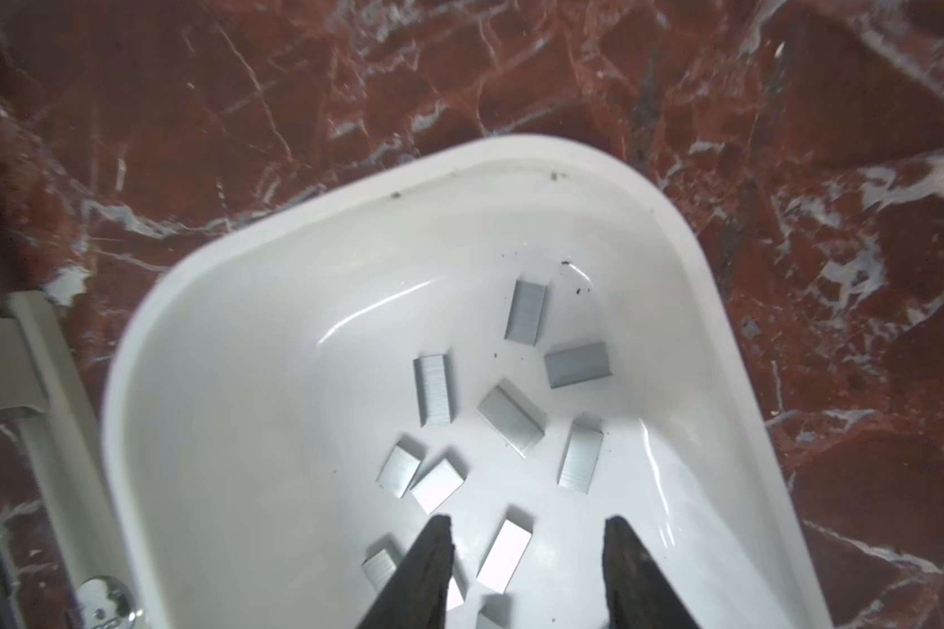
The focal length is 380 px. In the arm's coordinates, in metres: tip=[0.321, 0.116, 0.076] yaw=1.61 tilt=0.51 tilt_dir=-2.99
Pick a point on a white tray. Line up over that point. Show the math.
White tray: at (261, 392)
Where the gripper would land: (527, 453)
Gap right in the picture ≈ -0.095 m
Gap up in the picture ≈ 0.027 m
Picture right, in the arm's axes = (cos(yaw), sin(yaw)) = (cos(1.61), sin(1.61)) = (-0.039, 0.999)
Picture up, in the arm's axes = (-sin(yaw), cos(yaw)) = (-0.999, -0.039)
Move = gap right * picture right + gap up * picture up = -0.095 * (-0.039, 0.999) + 0.027 * (-0.999, -0.039) = (-0.023, -0.096) m
Target = tip + move = (0.321, 0.116) + (-0.023, -0.096) = (0.298, 0.020) m
Length of the move = sqrt((-0.023)^2 + (-0.096)^2) = 0.099 m
Lined up before the move (within 0.02 m)? 0.099 >= 0.02, so no
